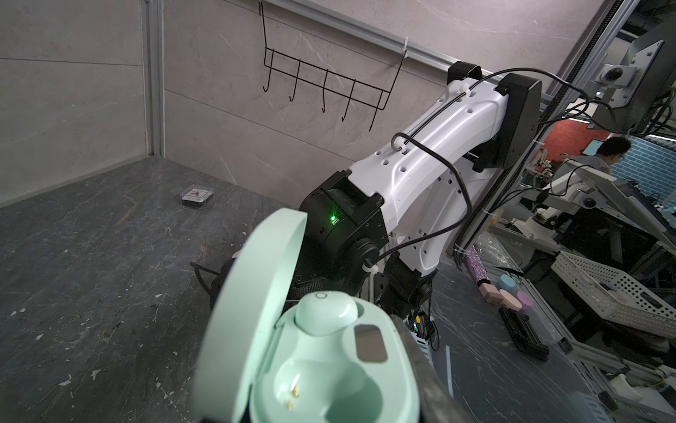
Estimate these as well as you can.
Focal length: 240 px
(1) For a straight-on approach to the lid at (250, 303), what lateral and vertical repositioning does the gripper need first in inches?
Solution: 0.9 in left, 1.5 in up.
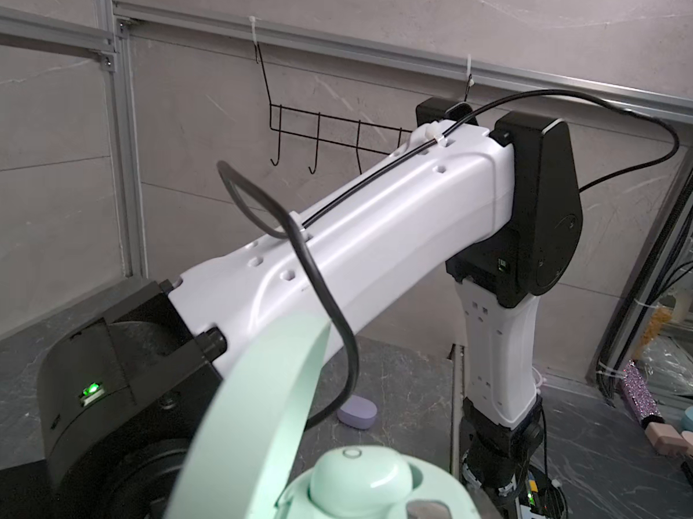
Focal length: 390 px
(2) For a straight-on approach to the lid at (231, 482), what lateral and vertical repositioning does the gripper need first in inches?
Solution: 1.0 in left, 1.2 in up.
